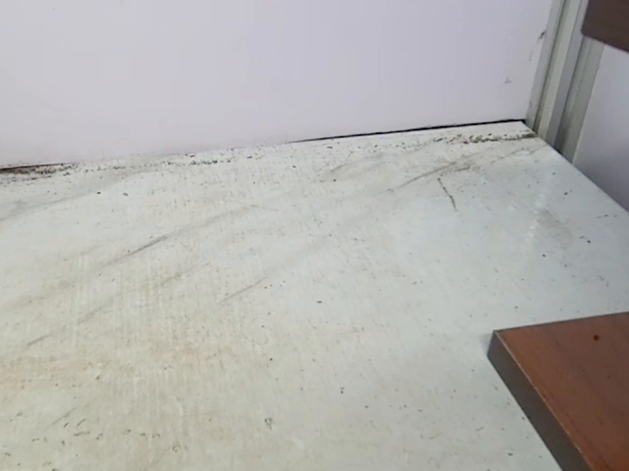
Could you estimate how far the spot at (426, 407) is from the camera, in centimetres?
From where the picture was taken, the spot at (426, 407) is about 27.8 cm away.
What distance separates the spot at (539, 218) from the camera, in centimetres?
From the lens, the spot at (539, 218) is about 41.0 cm away.
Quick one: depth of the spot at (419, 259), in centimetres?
The depth of the spot at (419, 259) is 36.7 cm.
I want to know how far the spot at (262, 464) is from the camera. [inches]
In this image, the depth of the spot at (262, 464) is roughly 9.7 in.
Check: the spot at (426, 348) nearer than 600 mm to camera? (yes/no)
Yes.
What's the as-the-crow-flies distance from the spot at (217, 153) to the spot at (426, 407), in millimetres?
The distance of the spot at (217, 153) from the spot at (426, 407) is about 260 mm.
